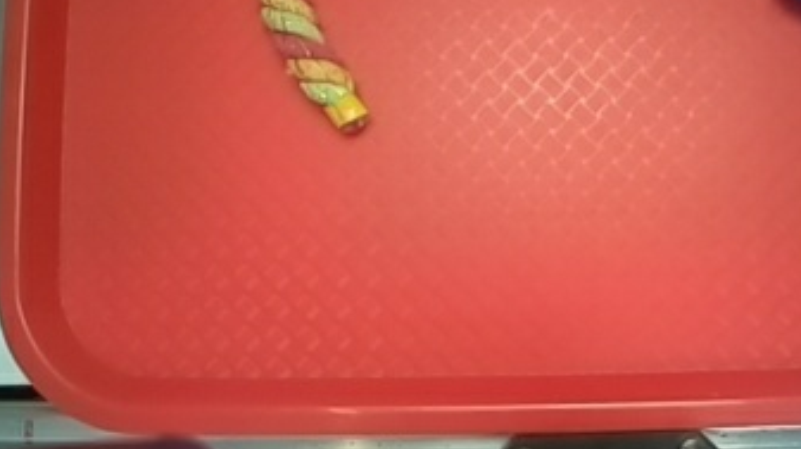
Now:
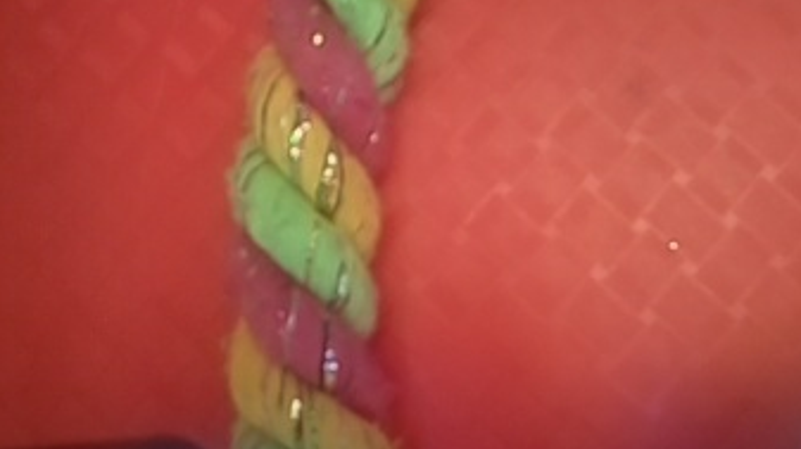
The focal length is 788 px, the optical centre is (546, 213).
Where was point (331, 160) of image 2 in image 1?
out of view
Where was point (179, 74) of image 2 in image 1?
out of view
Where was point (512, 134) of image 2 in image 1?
out of view
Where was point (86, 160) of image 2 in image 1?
out of view
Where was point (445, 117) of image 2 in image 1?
out of view
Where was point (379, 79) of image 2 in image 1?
out of view
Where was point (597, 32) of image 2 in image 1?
out of view
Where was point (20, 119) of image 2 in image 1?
out of view
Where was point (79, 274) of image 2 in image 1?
out of view
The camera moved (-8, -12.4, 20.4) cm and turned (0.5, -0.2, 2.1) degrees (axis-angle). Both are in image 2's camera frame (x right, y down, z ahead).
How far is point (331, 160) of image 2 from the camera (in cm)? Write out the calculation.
Same point in image 1: out of view, so can't triangulate
Depth by eye ≈ 9.0 cm
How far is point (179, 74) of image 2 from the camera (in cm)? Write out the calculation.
Same point in image 1: out of view, so can't triangulate
Depth by eye ≈ 10.5 cm
